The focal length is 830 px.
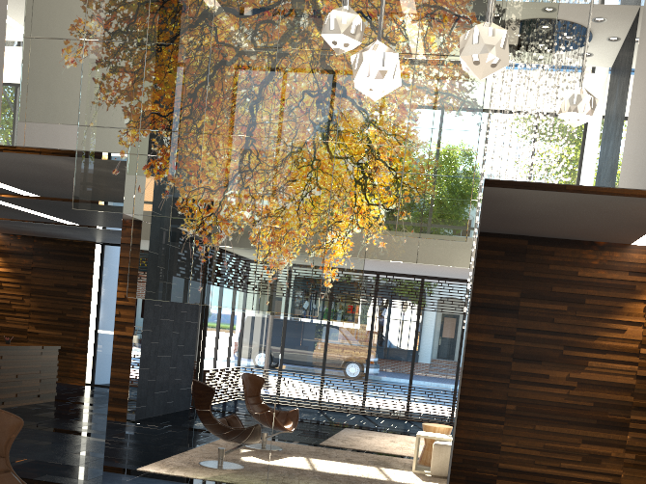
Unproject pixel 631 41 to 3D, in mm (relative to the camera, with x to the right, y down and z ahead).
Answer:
(2167, -1360, 6297)

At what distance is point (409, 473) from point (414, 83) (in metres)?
2.79

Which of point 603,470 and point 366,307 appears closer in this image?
point 366,307

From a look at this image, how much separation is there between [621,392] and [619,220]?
7.26 ft

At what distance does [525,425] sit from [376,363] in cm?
328

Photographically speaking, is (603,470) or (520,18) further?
(603,470)

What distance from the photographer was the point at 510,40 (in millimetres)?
6455

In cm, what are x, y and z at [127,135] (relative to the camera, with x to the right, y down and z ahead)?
(-132, -70, 593)

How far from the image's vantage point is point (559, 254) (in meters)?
9.04

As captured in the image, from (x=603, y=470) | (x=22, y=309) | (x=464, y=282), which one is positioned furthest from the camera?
(x=22, y=309)

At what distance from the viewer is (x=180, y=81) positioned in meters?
5.90

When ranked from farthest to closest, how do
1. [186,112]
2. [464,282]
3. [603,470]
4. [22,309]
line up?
[22,309]
[603,470]
[464,282]
[186,112]

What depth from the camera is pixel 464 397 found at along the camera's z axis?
9030mm

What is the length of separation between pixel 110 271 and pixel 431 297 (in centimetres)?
1142

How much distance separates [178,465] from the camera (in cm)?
653

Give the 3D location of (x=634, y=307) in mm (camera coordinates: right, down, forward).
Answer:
(3277, 689, 8831)

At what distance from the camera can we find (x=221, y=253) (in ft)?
18.7

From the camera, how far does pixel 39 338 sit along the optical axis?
16.4 meters

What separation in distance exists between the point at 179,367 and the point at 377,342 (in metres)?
1.61

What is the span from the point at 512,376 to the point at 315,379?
10.9 feet

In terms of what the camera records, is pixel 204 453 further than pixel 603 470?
No

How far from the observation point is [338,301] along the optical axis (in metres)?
6.46

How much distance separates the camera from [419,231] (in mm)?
5481
